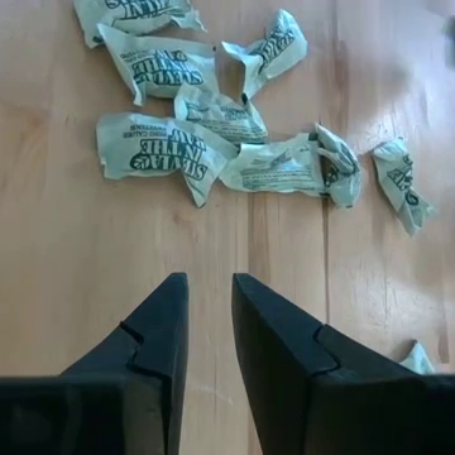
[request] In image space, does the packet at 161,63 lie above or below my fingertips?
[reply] above
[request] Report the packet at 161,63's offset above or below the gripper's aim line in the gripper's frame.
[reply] up 5.9 cm
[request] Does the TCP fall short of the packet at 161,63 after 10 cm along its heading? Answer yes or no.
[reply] no
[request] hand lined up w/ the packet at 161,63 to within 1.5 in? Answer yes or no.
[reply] no
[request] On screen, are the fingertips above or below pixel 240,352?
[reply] above
